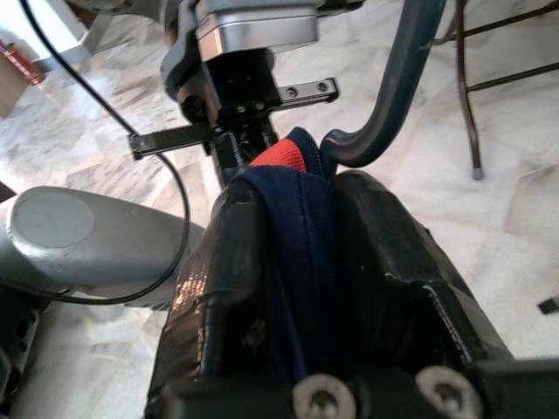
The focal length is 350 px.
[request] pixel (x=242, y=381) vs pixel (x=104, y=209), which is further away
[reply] pixel (x=104, y=209)
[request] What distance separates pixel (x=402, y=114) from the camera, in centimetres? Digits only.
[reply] 7
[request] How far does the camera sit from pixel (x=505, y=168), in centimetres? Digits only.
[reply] 91
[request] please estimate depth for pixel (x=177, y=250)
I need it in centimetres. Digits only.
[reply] 30
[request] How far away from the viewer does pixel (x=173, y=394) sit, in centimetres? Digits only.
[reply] 6
